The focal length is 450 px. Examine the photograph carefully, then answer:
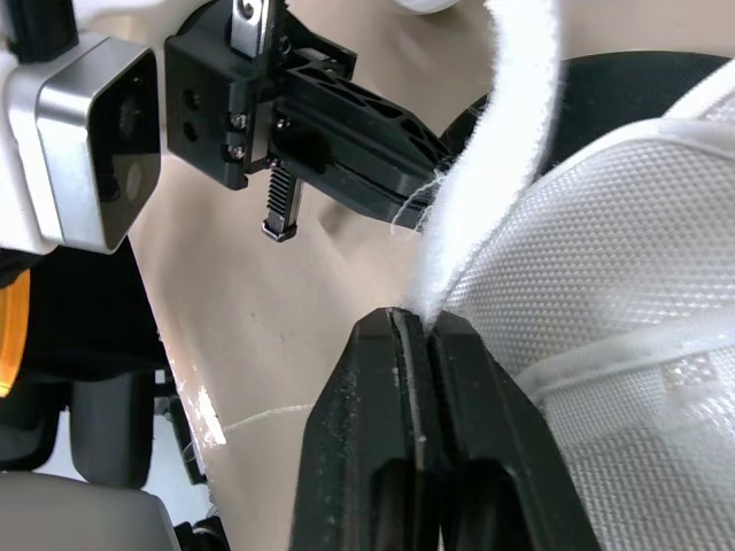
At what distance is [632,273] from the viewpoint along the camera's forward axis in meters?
0.086

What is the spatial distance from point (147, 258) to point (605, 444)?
1.018ft

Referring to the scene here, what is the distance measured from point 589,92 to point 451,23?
0.072m

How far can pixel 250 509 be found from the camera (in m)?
0.232

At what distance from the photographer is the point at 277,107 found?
131 mm

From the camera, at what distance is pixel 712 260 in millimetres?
80

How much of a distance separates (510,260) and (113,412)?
2.897ft

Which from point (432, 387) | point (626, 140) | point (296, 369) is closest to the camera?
point (432, 387)

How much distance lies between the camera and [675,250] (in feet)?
0.271

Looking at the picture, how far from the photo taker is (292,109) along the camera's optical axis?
0.428ft

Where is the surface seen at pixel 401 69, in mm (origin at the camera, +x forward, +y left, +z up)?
(184, -13, 85)

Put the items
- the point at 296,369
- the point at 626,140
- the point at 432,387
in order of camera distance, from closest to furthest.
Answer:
the point at 432,387 → the point at 626,140 → the point at 296,369

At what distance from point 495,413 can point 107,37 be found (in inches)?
4.66

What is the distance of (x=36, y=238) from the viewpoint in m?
0.101

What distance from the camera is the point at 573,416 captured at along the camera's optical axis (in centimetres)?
8.7

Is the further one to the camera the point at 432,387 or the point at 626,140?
the point at 626,140

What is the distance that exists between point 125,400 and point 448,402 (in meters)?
0.881

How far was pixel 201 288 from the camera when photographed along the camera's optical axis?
0.267m

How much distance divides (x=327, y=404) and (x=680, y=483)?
6.1 cm

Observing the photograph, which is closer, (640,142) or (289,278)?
(640,142)

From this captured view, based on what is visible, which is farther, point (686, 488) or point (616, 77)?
point (616, 77)

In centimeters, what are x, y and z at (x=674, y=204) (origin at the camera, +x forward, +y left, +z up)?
(8.4, -5.7, 1.4)

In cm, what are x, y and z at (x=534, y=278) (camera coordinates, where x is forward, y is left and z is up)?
(9.5, -3.5, 0.0)
